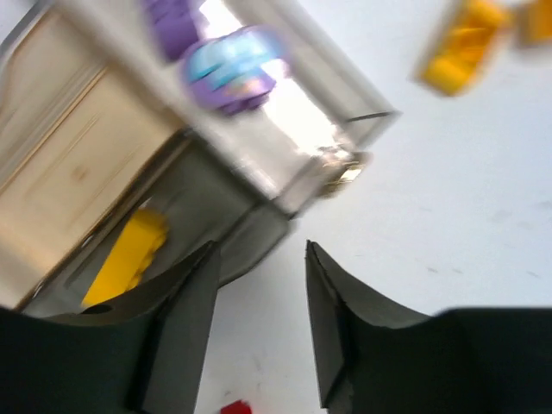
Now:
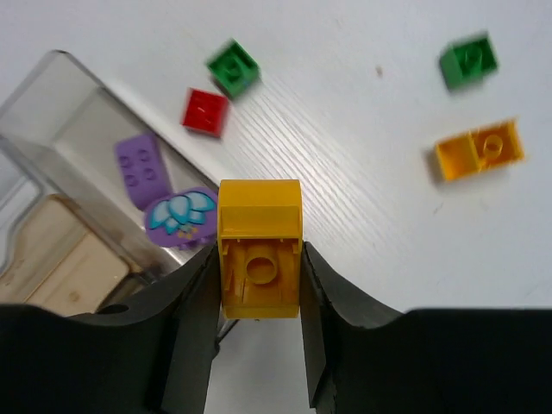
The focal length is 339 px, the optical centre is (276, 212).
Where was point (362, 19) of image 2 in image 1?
out of view
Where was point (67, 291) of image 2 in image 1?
[70, 165]
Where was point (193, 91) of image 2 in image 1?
out of view
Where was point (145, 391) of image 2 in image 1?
on the gripper
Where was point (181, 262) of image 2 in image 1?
[218, 134]
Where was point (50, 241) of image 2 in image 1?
[39, 99]
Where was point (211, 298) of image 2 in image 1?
on the gripper
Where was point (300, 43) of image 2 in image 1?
out of view
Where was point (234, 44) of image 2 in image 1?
out of view
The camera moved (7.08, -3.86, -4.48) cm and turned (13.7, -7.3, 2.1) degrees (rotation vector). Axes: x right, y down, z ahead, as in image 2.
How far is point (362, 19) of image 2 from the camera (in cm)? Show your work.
Same point in image 1: out of view, so can't triangulate
Depth ≈ 29.2 cm
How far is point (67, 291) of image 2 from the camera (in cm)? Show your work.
Same point in image 1: (70, 165)
Lens distortion: small
Corrected for the turn = (70, 165) rotated by (-13.7, 7.3, -2.1) degrees = (126, 253)
Disparity in x = 126 − 67 = 59 px
Pixels from centre = 126 − 276 = -150 px
Depth = (focal length × move right − pixels from centre × move ahead) / disparity = (339 × 7.08 − (-150) × (-4.48)) / 59 = (2400.12 − 672) / 59 = 1728.12 / 59 = 29.3 cm
